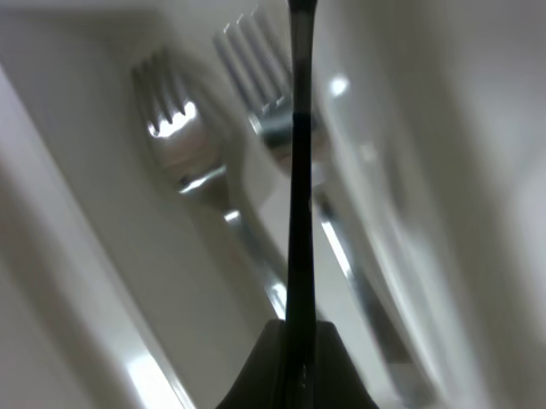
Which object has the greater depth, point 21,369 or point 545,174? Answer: Point 21,369.
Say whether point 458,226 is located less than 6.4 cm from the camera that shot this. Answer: No.
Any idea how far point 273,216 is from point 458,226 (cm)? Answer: Around 8.1 cm.
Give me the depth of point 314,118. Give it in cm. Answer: Around 15.2 cm.
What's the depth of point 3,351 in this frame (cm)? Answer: Around 19.2 cm.
